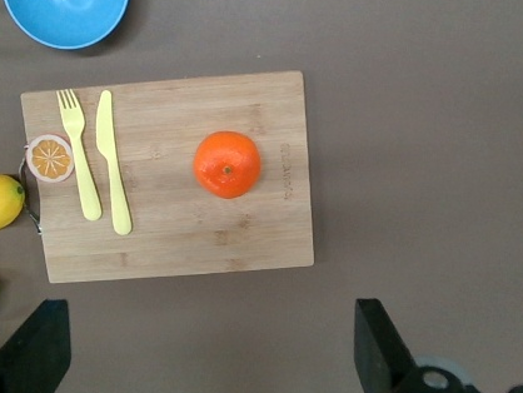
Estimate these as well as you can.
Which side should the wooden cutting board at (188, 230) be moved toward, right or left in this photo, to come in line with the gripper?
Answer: right
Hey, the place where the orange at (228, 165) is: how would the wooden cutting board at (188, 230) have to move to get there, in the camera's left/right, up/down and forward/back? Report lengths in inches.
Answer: right by 2.0 / up by 3.3 / back by 2.8
